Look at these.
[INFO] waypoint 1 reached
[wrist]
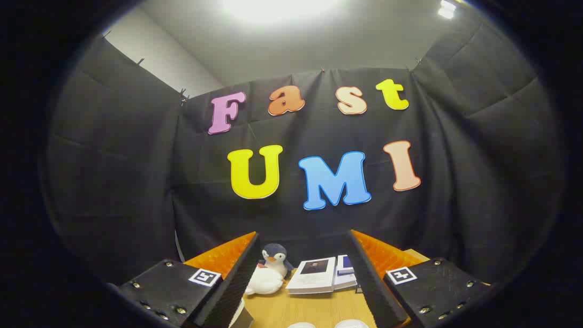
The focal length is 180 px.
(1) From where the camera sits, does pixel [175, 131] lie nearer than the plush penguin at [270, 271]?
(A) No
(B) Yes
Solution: A
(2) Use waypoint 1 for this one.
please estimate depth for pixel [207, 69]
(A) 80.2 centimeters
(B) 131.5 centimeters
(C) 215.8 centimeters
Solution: C
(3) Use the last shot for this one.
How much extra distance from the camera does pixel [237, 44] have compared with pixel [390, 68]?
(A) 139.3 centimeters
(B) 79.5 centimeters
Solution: B
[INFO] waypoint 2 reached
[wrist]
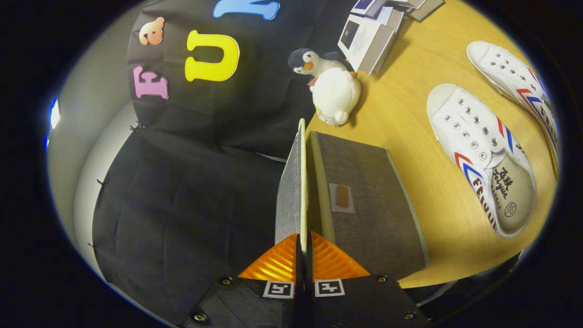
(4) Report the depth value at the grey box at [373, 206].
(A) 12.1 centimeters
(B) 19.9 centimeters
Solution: B
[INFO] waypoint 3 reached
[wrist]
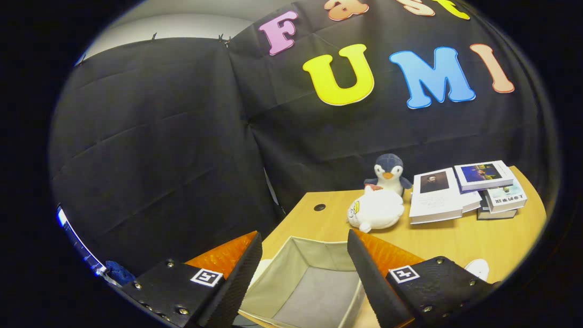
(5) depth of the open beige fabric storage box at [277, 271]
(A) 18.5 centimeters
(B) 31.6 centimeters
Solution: B
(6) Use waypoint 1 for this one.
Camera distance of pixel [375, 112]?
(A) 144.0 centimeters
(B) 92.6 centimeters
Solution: B
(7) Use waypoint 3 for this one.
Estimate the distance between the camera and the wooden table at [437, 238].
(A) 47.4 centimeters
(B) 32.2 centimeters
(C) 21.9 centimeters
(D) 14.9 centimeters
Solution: B
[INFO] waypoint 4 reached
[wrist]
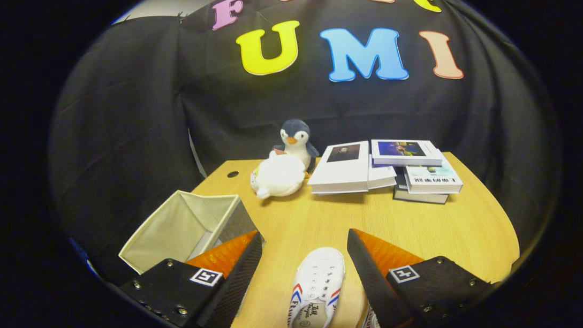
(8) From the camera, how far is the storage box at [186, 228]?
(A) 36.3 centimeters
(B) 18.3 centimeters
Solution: A
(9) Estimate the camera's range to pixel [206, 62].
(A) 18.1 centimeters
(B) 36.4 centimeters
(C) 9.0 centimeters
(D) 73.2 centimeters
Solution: D
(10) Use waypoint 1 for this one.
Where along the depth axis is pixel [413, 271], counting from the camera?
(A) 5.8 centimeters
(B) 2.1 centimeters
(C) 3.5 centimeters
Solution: A
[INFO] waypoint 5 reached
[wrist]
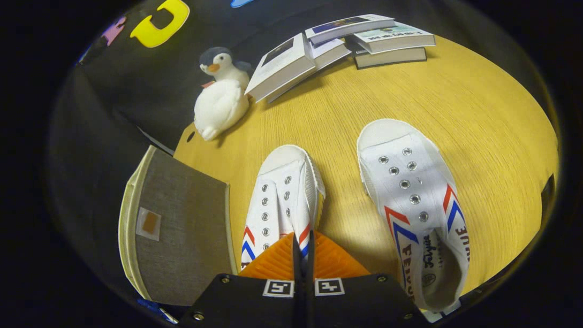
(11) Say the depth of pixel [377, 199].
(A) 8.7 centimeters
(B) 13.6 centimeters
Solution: B
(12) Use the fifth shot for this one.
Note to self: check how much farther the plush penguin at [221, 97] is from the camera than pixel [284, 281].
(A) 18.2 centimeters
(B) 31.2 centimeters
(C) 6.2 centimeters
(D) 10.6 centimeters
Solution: B
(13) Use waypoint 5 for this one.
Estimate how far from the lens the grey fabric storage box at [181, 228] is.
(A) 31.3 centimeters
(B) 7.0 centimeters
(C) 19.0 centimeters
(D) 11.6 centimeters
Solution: C
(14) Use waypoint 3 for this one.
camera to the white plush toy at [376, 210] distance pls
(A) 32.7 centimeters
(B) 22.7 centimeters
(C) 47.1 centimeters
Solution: C
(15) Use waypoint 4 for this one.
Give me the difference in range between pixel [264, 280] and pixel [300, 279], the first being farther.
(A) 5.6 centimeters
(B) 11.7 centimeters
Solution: A
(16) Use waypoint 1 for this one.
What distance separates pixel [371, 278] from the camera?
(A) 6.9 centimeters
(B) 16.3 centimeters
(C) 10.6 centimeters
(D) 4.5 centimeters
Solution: A
